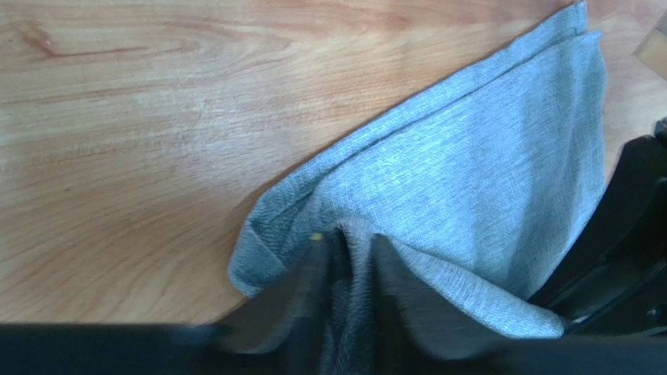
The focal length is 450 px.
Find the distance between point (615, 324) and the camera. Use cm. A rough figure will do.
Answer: 17 cm.
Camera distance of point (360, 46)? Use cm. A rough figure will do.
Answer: 16 cm.
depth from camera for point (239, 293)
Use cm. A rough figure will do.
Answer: 15 cm.
